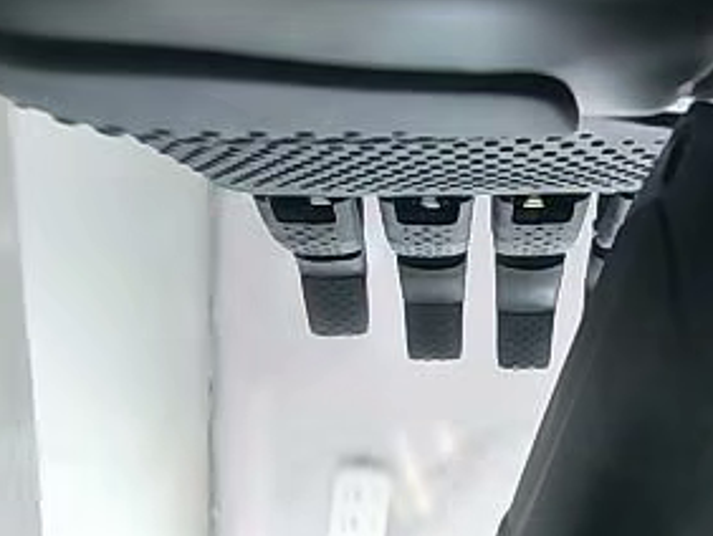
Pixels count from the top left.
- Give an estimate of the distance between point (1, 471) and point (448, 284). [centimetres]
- It's about 22.7 cm.
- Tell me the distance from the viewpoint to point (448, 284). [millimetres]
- 175 mm.
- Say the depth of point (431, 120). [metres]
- Maybe 0.071 m.
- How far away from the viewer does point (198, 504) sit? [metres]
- Roughly 0.834 m from the viewpoint.
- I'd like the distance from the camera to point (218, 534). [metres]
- Approximately 0.854 m.
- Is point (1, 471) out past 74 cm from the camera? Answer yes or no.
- No.
